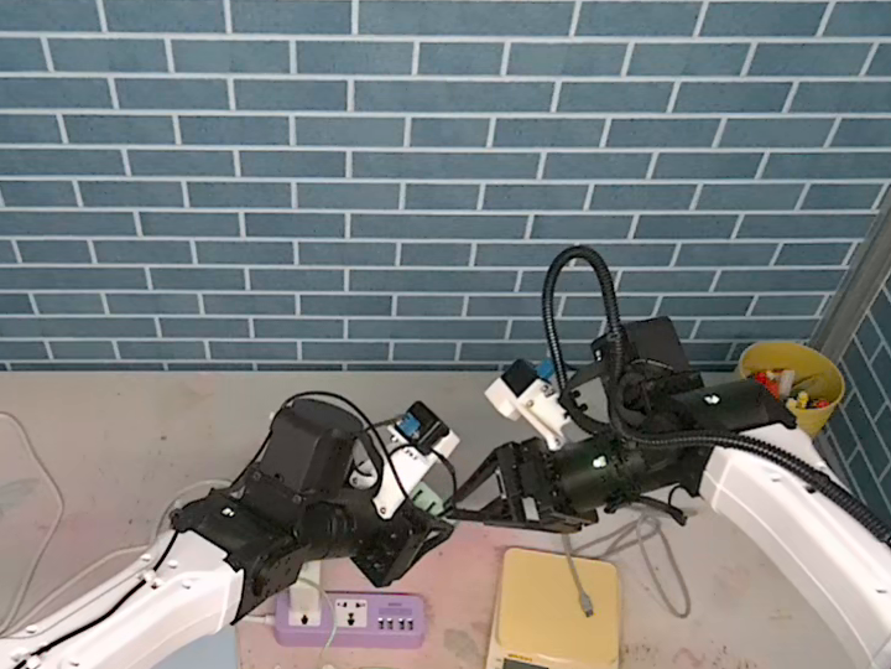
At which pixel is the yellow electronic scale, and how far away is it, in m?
(543, 646), 0.994 m
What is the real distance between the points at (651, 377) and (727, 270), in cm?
54.7
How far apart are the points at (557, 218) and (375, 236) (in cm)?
21.5
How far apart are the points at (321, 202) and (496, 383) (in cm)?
38.4
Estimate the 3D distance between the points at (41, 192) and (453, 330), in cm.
53.3
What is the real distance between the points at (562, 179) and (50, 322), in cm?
67.0
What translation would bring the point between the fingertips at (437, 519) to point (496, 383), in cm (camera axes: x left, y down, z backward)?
-4.8, -12.2, 3.8
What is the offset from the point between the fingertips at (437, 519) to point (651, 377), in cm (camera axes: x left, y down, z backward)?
-14.5, -11.6, 15.2
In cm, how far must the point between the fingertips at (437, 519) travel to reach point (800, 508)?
34.1
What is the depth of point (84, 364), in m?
1.217
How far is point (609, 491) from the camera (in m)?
0.724
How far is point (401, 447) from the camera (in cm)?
72.6
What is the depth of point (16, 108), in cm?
97.0
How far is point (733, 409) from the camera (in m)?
0.620
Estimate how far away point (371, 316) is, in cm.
118.8
